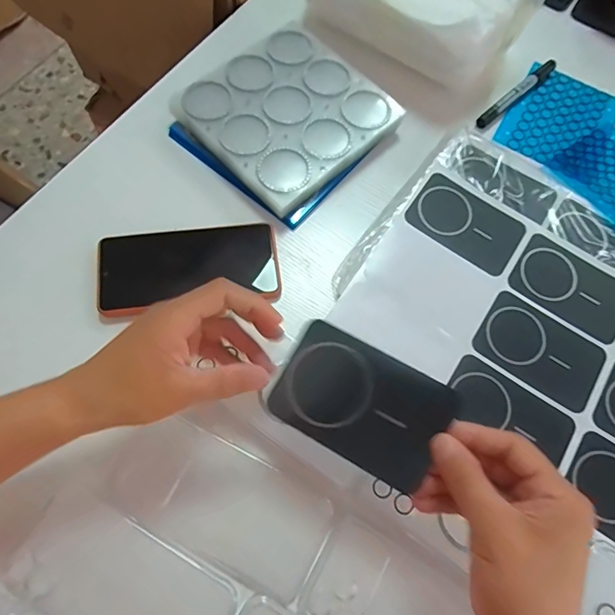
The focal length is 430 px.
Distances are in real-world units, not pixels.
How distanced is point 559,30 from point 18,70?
1.595 metres

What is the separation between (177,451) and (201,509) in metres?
0.047

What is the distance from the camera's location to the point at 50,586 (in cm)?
31.2

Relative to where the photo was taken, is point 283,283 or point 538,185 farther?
point 538,185

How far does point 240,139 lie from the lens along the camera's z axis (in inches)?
16.88

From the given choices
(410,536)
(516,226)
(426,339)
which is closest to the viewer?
(410,536)

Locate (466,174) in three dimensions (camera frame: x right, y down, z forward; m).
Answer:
(0.165, -0.138, 0.453)

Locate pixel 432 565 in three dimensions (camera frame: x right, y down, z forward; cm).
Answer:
(9.1, 18.7, 31.6)

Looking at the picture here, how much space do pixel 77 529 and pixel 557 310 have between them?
0.445 meters

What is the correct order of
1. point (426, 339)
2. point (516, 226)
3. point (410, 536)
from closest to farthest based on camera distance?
point (410, 536), point (426, 339), point (516, 226)

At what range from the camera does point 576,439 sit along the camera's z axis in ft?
1.194

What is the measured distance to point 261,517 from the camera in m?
0.330

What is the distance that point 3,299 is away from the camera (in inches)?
17.12

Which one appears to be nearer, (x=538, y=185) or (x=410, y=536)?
(x=410, y=536)

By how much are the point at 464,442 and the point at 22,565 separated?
32.3 cm

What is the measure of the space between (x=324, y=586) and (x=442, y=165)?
15.68 inches

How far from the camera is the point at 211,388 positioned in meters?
0.263

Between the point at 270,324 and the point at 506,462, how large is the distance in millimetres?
164

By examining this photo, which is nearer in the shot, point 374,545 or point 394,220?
point 374,545

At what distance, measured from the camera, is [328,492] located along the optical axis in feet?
1.110

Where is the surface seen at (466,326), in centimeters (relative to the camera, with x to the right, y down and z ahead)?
(14.5, 1.7, 39.5)

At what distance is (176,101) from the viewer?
0.458 meters

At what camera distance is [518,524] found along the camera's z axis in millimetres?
226
